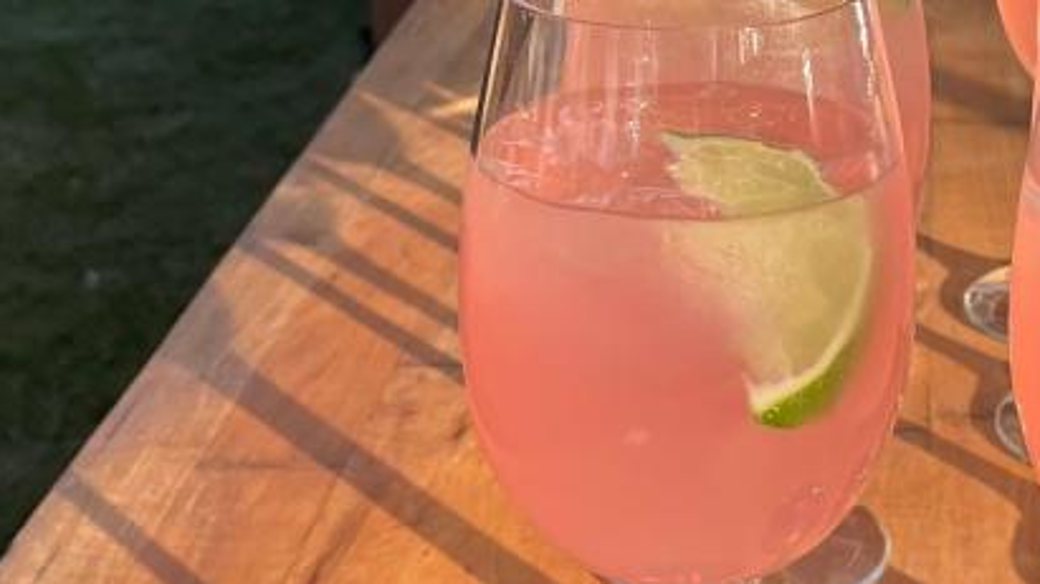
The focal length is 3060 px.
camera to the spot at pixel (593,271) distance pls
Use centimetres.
52.3 centimetres
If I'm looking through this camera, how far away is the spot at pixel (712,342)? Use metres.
0.522 metres
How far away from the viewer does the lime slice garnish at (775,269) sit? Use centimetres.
52.6 centimetres
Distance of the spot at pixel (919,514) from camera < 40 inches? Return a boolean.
True
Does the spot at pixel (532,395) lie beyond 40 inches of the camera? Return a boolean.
False
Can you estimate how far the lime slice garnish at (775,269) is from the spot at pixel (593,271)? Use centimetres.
3.1 centimetres
